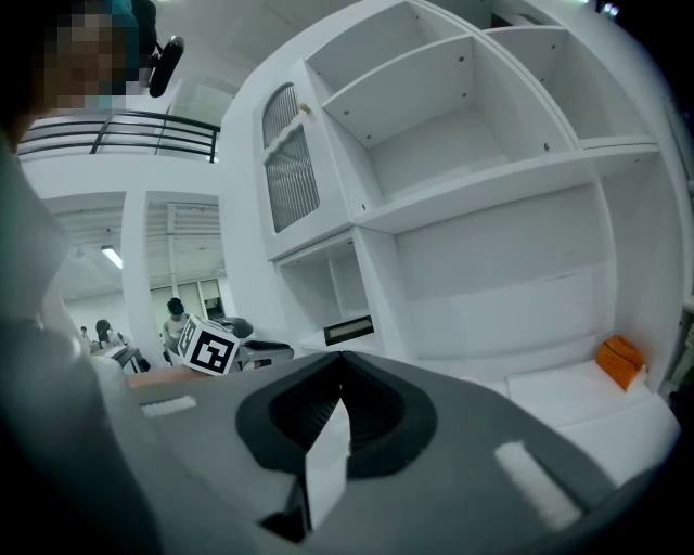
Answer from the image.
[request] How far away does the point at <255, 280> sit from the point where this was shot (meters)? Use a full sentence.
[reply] The range from the camera to the point at <255, 280> is 1.072 m.
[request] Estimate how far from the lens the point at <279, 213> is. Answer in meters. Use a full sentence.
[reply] Relative to the camera, the point at <279, 213> sits at a depth of 0.409 m.
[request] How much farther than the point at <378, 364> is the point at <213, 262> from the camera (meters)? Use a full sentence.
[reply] Relative to the point at <378, 364>, the point at <213, 262> is further back by 3.879 m.
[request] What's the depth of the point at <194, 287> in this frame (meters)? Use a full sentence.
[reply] The point at <194, 287> appears at a camera distance of 4.647 m.
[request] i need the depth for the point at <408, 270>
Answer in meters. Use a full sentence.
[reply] From the lens, the point at <408, 270> is about 0.483 m away.
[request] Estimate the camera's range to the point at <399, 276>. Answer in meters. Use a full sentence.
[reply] Looking through the camera, the point at <399, 276> is about 0.460 m away.
